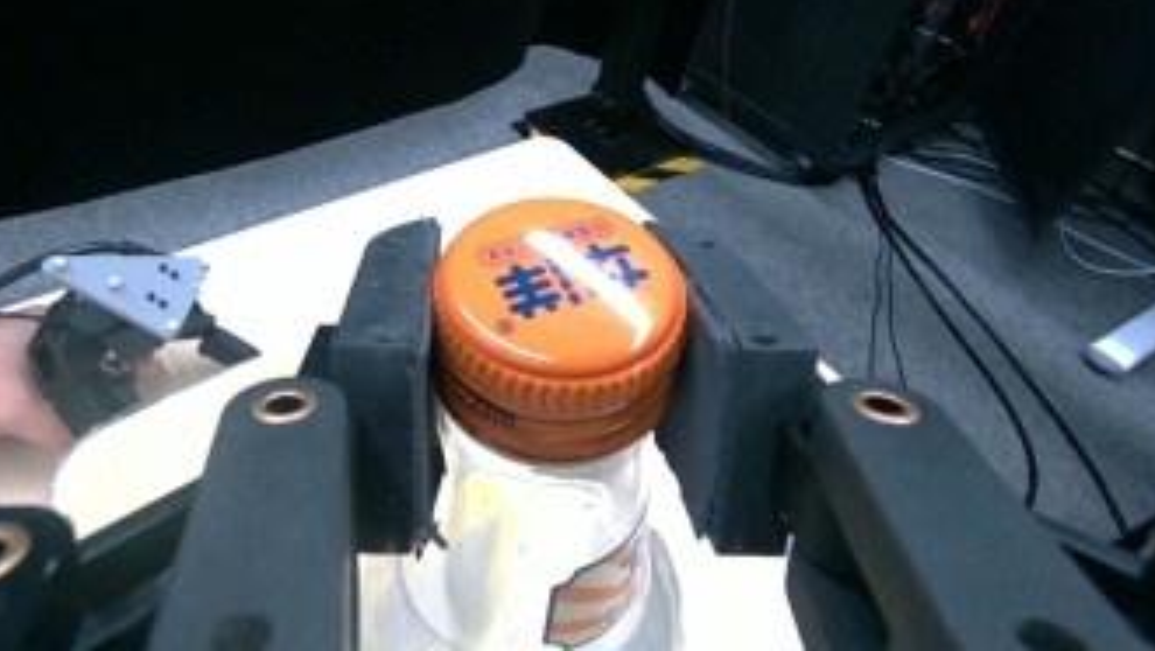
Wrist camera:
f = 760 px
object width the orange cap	2.6 cm
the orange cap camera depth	8.3 cm
